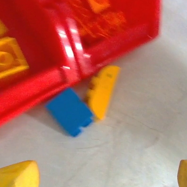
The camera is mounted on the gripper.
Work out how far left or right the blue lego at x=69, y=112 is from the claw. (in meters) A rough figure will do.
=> left: 0.04 m
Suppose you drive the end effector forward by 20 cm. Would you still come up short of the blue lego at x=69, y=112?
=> no
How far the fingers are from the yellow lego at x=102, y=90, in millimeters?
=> 114 mm
